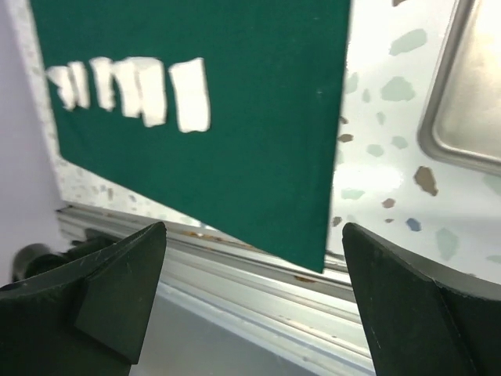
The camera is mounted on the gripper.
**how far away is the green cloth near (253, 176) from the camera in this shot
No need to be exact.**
0.28 metres

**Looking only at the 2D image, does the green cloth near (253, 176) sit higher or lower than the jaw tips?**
higher

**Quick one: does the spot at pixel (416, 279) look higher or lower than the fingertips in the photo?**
lower

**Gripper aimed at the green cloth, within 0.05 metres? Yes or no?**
no

